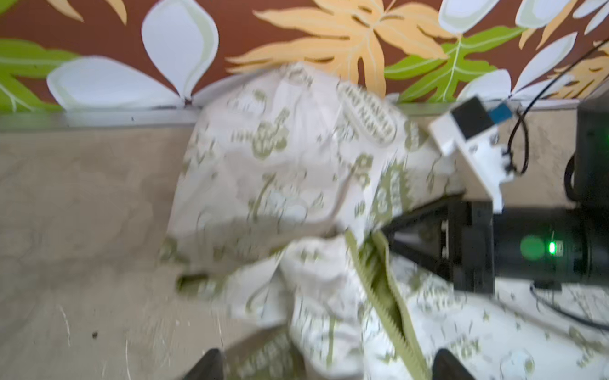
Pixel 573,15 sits 380 millimetres from the camera.
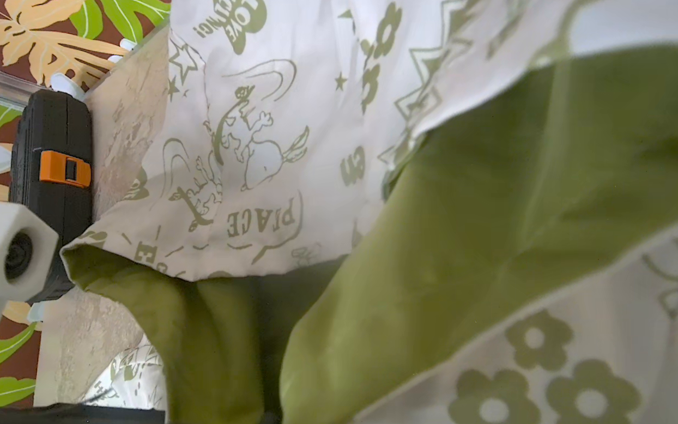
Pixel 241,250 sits 160 millimetres from the camera.
